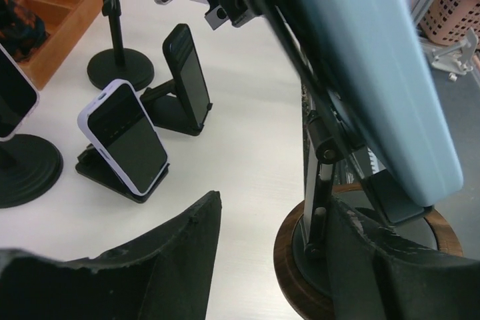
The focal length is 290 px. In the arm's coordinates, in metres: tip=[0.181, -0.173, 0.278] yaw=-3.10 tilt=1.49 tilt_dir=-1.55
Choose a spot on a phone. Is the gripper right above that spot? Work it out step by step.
Phone: pixel (380, 100)
Spot straight below the gripper: (235, 294)
Offset right in the image ≈ 0.005 m
Offset up in the image ≈ -0.029 m (as if seen from straight overhead; perspective puts the point's pixel above the landing spot)
Image right, in the arm's axes = (cos(yaw), sin(yaw)) = (cos(-3.10), sin(-3.10)) = (-0.999, -0.042)
Image up, in the arm's axes = (-sin(yaw), cos(yaw)) = (0.042, -0.999)
Move = offset right × image right + offset up × image up = 0.005 × (-0.999, -0.042) + (-0.029) × (0.042, -0.999) = (-0.006, 0.029) m
New position = tip + move = (0.181, -0.173) + (-0.006, 0.029) = (0.175, -0.144) m
Distance to move = √((-0.006)² + 0.029²) = 0.030 m
Lined up (within 0.02 m)? 0.030 ≥ 0.02, so no
